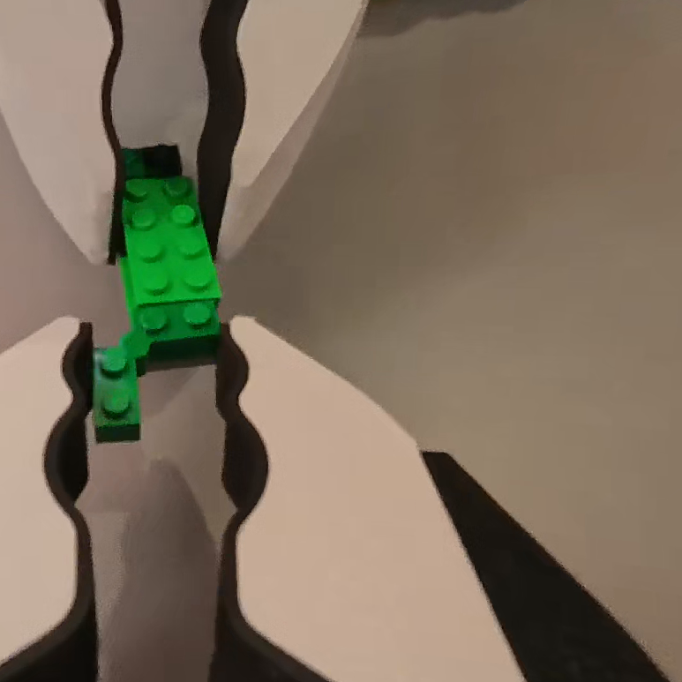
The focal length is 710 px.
* **closest to lens, the angled plate @ 116,393 or pixel 20,492:** pixel 20,492
* **depth at pixel 502,645:** 7 centimetres
* **viewer distance to pixel 182,326:** 13 centimetres
* **depth reading for pixel 608,407:** 20 centimetres
